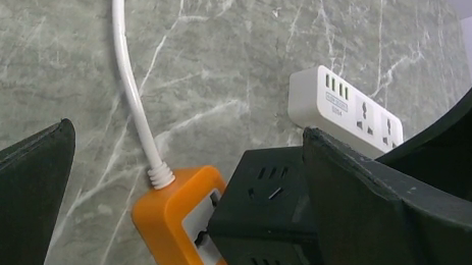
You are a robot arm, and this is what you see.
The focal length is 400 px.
### What direction should the gripper shift laterally to get closer to the white power strip?
right

### Would the fingertips overshoot the white power strip if the gripper advanced 240mm?
yes

